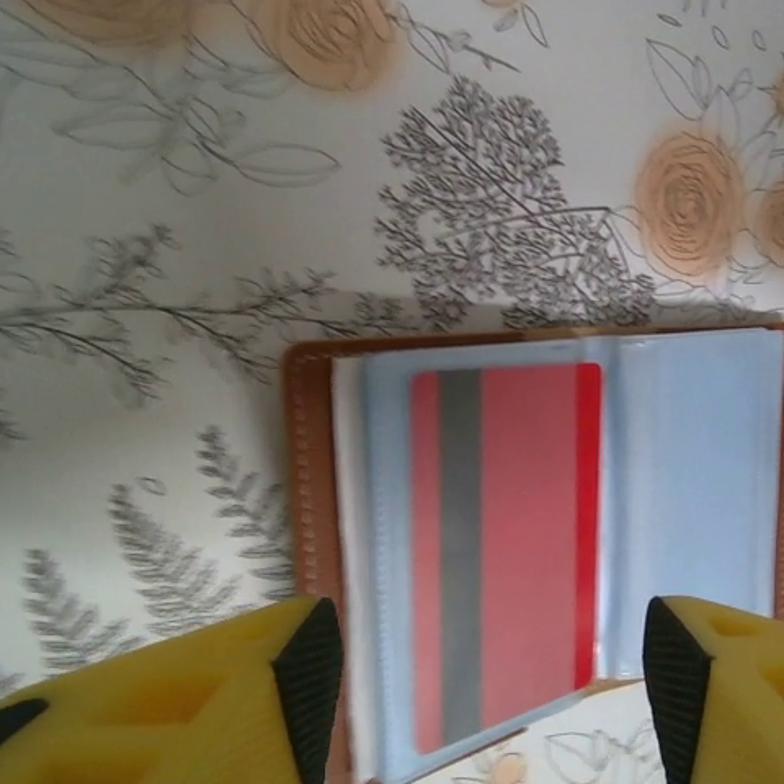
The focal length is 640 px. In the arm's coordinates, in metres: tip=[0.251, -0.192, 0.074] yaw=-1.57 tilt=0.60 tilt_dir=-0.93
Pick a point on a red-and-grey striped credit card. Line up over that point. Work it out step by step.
Red-and-grey striped credit card: at (505, 436)
Where the gripper would land: (395, 544)
Offset right in the picture ≈ 0.028 m
Offset up in the picture ≈ 0.019 m
Picture right, in the arm's axes = (cos(yaw), sin(yaw)) = (cos(-1.57), sin(-1.57)) = (0.001, -1.000)
Picture up, in the arm's axes = (-sin(yaw), cos(yaw)) = (1.000, 0.001)
Move = offset right × picture right + offset up × picture up = 0.028 × (0.001, -1.000) + 0.019 × (1.000, 0.001) = (0.019, -0.028) m
Goal = tip + move = (0.251, -0.192) + (0.019, -0.028) = (0.270, -0.220) m
Distance to move = √(0.019² + (-0.028)²) = 0.034 m
Lined up to begin with (within 0.02 m)? 0.034 ≥ 0.02, so no
